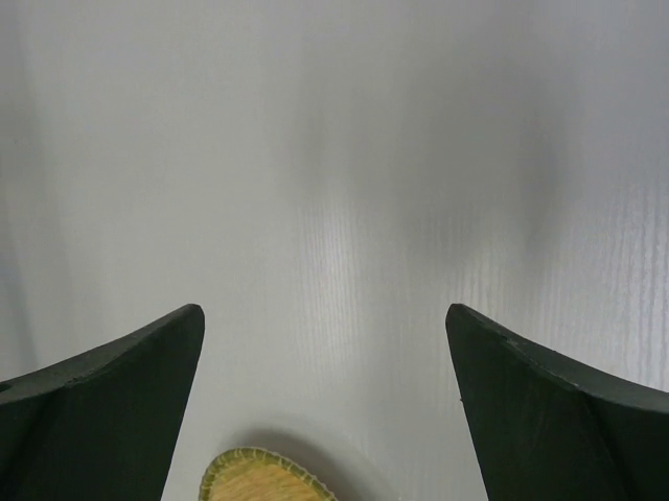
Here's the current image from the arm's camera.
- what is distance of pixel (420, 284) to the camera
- 243mm
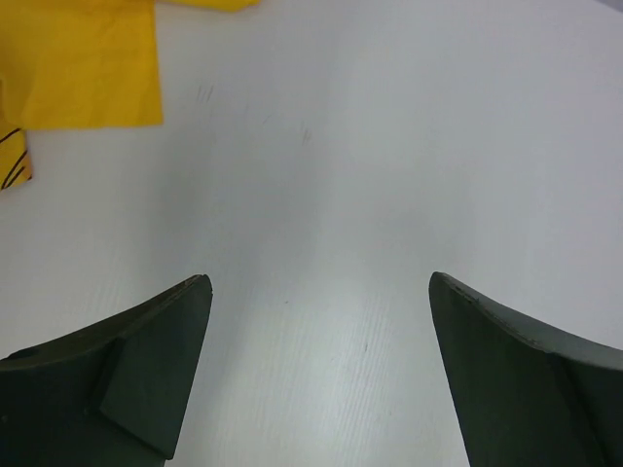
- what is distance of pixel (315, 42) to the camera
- 342mm
